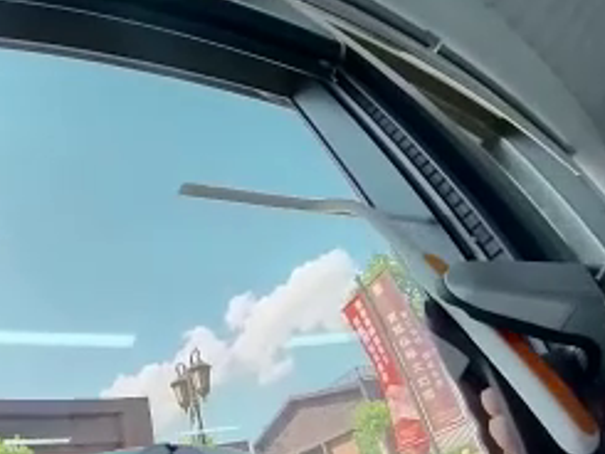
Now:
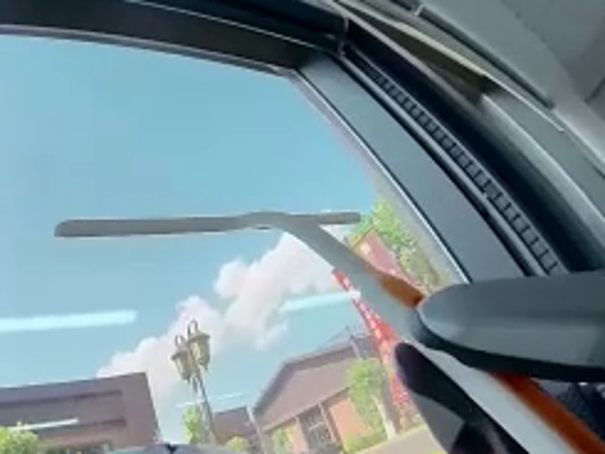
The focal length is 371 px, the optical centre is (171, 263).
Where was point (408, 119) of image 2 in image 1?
[402, 153]
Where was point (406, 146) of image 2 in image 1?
[397, 182]
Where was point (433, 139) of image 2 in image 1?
[426, 175]
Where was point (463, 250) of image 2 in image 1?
hidden
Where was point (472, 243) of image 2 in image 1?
hidden
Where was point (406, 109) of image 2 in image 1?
[400, 142]
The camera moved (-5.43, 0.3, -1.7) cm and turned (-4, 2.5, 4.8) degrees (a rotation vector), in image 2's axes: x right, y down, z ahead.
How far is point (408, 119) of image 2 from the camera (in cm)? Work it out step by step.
Same point in image 1: (402, 153)
Lens distortion: too large to triangulate
Depth ≈ 38.2 cm
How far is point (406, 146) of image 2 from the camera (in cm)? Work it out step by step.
Same point in image 1: (397, 182)
Lens distortion: too large to triangulate
Depth ≈ 38.7 cm
